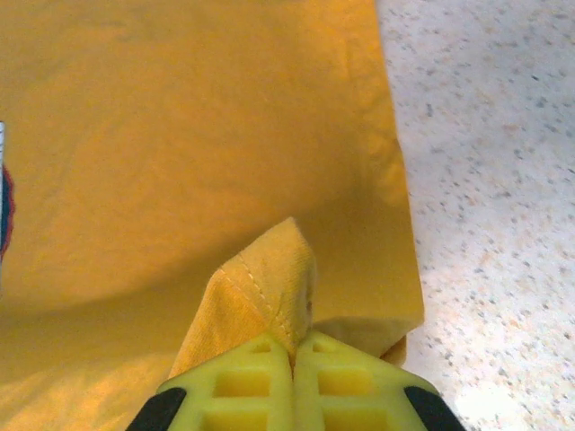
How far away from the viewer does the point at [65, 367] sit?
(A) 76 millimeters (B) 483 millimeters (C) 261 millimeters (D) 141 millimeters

C

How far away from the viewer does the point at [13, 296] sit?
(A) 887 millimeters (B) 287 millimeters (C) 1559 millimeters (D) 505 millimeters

B

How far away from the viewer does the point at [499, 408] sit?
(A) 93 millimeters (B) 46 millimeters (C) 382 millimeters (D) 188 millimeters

D

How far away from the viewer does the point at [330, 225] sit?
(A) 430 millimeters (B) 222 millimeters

B

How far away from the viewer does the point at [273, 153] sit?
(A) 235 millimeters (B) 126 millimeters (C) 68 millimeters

A

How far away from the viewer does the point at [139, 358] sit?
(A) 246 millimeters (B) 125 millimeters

A

